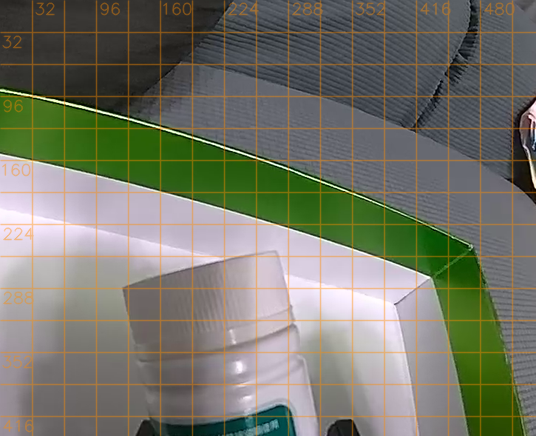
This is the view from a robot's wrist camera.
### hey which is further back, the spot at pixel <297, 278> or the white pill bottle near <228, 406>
The spot at pixel <297, 278>.

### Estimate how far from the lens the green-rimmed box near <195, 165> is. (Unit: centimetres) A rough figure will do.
19 centimetres.

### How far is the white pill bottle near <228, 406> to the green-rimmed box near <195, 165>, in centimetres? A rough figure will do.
12 centimetres.

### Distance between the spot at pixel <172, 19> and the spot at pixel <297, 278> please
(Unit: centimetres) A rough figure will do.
15 centimetres.

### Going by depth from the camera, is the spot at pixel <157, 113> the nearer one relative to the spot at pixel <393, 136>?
Yes.

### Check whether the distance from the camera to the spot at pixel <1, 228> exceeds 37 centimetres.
No.

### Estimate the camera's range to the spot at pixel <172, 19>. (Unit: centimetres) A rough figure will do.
21 centimetres.

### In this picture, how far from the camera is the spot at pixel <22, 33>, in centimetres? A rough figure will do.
18 centimetres.

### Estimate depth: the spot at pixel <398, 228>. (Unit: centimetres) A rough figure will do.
23 centimetres.

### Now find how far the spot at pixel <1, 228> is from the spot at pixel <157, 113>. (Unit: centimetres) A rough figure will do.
14 centimetres.

